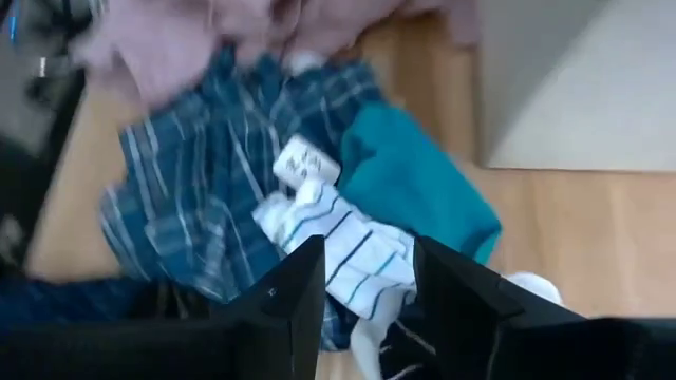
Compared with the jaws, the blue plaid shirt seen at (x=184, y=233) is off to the left.
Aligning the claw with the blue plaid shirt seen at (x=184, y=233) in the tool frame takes 5.4 inches left and 2.8 inches down.
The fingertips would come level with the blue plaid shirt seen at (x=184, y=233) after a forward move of 5.6 inches.
